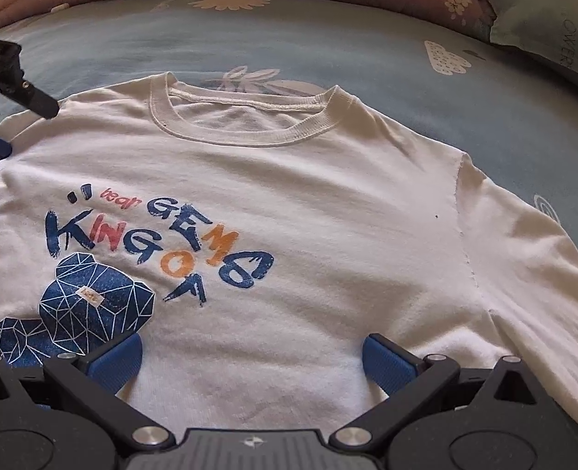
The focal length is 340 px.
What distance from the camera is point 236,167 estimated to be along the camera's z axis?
21.7 centimetres

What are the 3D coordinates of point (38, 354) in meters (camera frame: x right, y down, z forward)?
(-0.123, 0.058, 0.130)

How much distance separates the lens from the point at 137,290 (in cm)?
15.6

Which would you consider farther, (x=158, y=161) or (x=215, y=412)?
(x=158, y=161)

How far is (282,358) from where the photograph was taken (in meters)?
0.14

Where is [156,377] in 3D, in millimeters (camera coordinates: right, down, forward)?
(-56, 61, 130)

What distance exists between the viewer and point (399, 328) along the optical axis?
15.1cm

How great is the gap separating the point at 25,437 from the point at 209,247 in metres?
0.14

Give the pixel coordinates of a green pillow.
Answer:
[564,36]

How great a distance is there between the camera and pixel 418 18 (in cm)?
55.3

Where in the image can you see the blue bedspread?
(426, 92)

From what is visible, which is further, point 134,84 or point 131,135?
point 134,84

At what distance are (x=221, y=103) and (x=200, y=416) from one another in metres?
0.24

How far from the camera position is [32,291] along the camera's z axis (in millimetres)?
150

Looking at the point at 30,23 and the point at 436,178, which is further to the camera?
the point at 30,23

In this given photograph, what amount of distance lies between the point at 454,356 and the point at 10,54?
320mm

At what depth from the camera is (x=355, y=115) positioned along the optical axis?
252 mm

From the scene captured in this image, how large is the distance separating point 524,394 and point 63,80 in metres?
0.48

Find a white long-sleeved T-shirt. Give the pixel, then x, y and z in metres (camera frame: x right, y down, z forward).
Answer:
(311, 197), at (0.013, -0.022, 0.201)

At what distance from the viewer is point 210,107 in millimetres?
268
